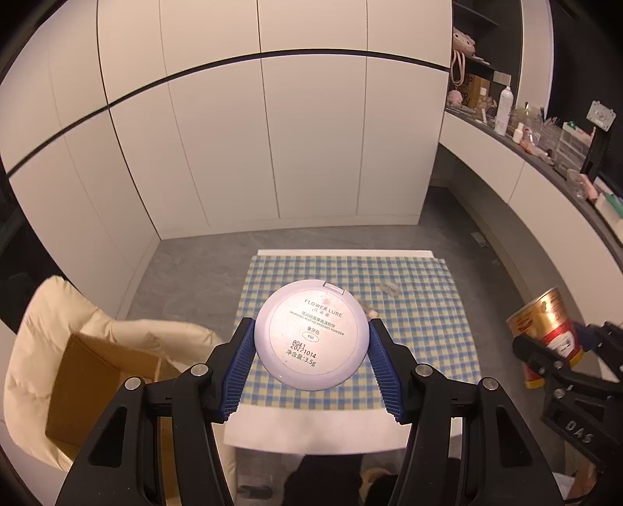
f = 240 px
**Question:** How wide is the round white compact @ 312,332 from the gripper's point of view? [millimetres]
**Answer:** That'd be about 56 millimetres.

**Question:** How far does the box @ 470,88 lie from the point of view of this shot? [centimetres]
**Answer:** About 99.4 centimetres from the camera.

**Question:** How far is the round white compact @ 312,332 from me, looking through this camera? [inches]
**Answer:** Roughly 4.2 inches.

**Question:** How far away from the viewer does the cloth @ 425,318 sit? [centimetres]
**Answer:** The cloth @ 425,318 sits about 54.2 centimetres away.

